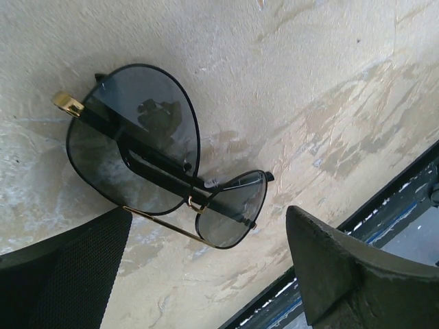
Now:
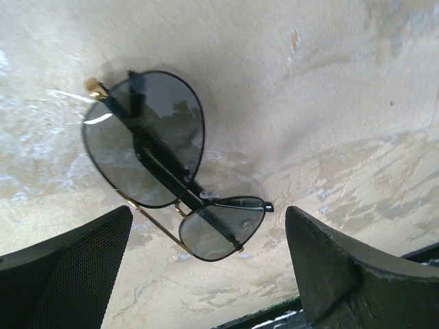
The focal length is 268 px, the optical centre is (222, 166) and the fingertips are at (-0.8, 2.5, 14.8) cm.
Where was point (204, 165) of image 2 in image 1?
[201, 154]
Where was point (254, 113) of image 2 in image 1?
[235, 85]
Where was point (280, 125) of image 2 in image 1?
[263, 90]
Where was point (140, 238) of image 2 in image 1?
[151, 250]
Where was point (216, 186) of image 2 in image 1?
[214, 171]
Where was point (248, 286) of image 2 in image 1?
[264, 258]
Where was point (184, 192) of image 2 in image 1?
[188, 189]
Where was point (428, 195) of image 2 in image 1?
[401, 120]
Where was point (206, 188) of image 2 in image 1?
[206, 177]
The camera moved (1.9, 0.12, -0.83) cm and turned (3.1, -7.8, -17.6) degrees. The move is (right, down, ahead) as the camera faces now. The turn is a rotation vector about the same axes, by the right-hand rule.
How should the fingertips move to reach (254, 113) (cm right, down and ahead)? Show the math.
In image 1: (235, 85)
Lens distortion: small
Corrected for the turn = (235, 85) rotated by (-3.1, 7.8, 17.6) degrees = (293, 112)
Shift in x = 293 - 254 = 39 px
Pixels from centre = 293 - 222 = 71 px
Depth = (focal length * move right - pixels from centre * move ahead) / shift = (268 * 1.9 - 71 * (-0.83)) / 39 = (509.2 - (-58.93)) / 39 = 568.13 / 39 = 14.6 cm
Right of the camera = (x - centre x) * depth / focal length = (254 - 222) * 14.6 / 268 = 1.7 cm
Down from the camera = (y - centre y) * depth / focal length = (113 - 166) * 14.6 / 268 = -2.9 cm
Offset = (right, down, depth) - fingertips = (1.7, -2.9, 14.6) - (-0.8, 2.5, 14.8) = (2.5, -5.4, -0.2) cm
Between the fingers? no
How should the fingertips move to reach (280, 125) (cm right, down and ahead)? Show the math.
In image 1: (263, 90)
Lens distortion: small
Corrected for the turn = (263, 90) rotated by (-3.1, 7.8, 17.6) degrees = (320, 125)
Shift in x = 320 - 280 = 40 px
Pixels from centre = 320 - 222 = 98 px
Depth = (focal length * move right - pixels from centre * move ahead) / shift = (268 * 1.9 - 98 * (-0.83)) / 40 = (509.2 - (-81.34)) / 40 = 590.54 / 40 = 14.8 cm
Right of the camera = (x - centre x) * depth / focal length = (280 - 222) * 14.8 / 268 = 3.2 cm
Down from the camera = (y - centre y) * depth / focal length = (125 - 166) * 14.8 / 268 = -2.3 cm
Offset = (right, down, depth) - fingertips = (3.2, -2.3, 14.8) - (-0.8, 2.5, 14.8) = (4.0, -4.8, 0.0) cm
Between the fingers? no
